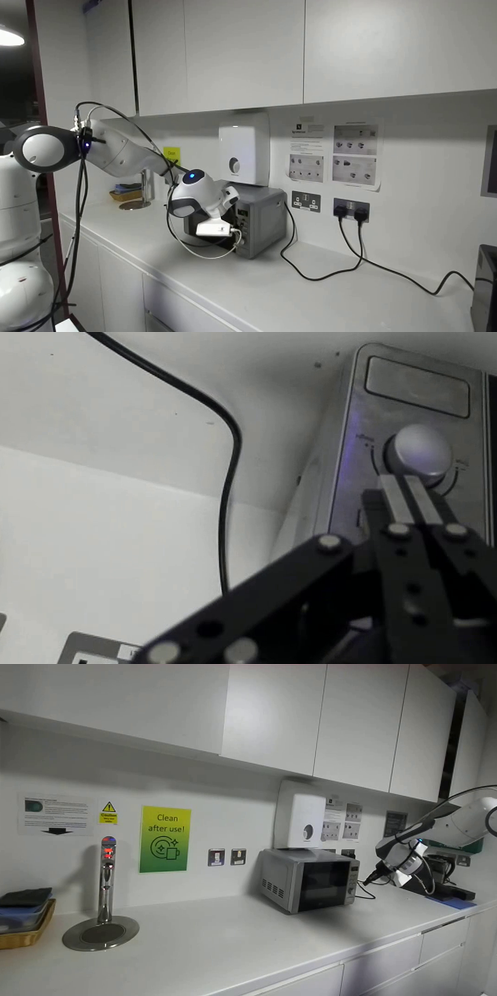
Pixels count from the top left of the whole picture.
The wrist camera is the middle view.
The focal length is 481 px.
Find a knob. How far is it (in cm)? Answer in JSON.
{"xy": [422, 449], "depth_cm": 23.1}
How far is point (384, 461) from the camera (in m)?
0.235
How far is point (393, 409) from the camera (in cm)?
25.3
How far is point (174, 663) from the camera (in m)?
0.083
